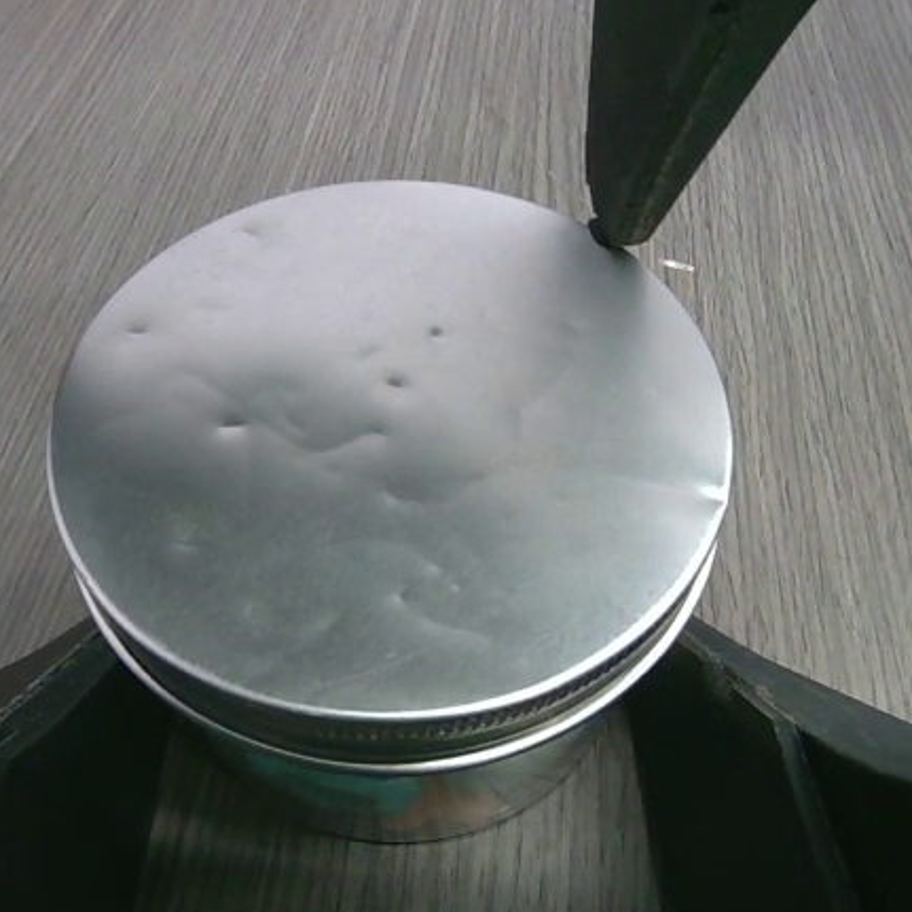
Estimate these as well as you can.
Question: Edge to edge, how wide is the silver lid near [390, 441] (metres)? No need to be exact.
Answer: 0.08 m

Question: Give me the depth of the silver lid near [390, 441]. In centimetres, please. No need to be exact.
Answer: 9 cm

